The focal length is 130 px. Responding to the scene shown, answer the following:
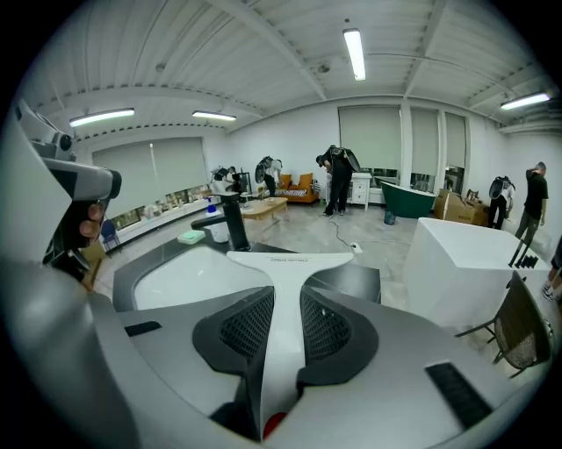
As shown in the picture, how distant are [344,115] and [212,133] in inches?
172.47

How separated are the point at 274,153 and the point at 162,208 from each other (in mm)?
3859

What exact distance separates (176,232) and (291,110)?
451.1 cm

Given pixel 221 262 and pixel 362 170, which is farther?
pixel 362 170

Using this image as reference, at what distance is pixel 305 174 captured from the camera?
373.9cm

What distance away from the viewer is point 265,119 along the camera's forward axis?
140.13 inches

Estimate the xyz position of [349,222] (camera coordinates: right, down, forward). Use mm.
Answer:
(1163, -17, 2298)

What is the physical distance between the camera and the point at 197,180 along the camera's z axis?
4027 mm

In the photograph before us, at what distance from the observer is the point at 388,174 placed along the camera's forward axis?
2895 millimetres

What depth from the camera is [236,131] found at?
4.13 metres

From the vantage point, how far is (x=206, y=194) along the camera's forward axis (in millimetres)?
4426

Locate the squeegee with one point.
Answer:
[289,260]

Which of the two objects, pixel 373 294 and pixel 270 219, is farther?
pixel 270 219

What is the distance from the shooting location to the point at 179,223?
3.26 meters

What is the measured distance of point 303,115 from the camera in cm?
308.7

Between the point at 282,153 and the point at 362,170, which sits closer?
the point at 362,170

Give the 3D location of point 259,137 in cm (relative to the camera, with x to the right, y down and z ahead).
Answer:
(-89.1, -284.3, 387.8)

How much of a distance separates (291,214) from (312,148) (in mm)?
2033
